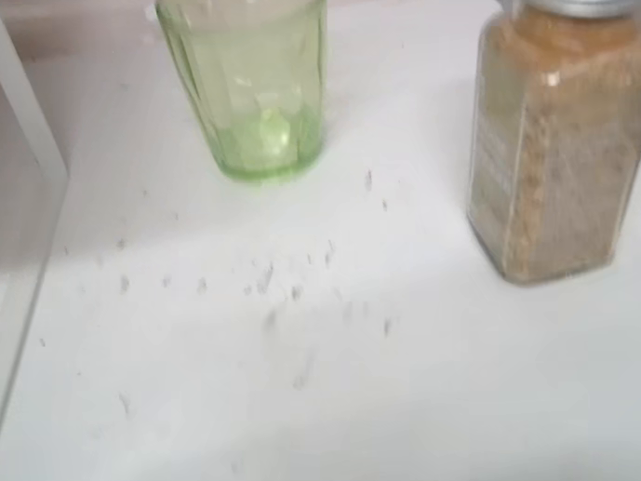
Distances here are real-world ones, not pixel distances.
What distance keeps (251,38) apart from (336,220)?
83 mm

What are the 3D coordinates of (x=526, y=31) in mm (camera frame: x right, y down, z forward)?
(67, -63, 198)

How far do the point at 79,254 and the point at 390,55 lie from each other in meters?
0.221

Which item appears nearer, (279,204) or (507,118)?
(507,118)

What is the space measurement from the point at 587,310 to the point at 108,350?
184mm

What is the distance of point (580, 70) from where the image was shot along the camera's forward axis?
18.9cm

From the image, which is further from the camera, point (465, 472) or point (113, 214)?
point (113, 214)

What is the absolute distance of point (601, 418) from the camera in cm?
20.4

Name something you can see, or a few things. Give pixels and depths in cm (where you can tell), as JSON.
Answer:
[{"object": "spice jar", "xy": [563, 113], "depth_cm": 19.6}, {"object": "green glass", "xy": [244, 73]}]

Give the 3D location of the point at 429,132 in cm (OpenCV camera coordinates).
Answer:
(5.9, -5.4, 33.1)

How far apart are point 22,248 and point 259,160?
0.112 meters

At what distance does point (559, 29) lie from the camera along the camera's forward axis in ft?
0.622

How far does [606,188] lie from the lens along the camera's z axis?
21.9cm

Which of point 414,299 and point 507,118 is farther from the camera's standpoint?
point 414,299

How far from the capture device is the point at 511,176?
0.721ft

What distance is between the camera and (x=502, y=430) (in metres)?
0.205

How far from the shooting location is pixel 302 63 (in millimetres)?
275

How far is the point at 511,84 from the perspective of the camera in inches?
8.06
